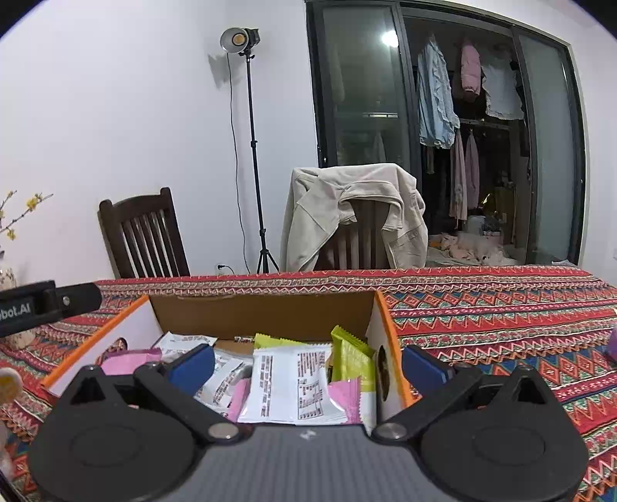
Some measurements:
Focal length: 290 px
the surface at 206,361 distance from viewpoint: 11.6 cm
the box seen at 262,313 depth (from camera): 35.9 cm
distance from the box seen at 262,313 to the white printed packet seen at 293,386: 18.8 cm
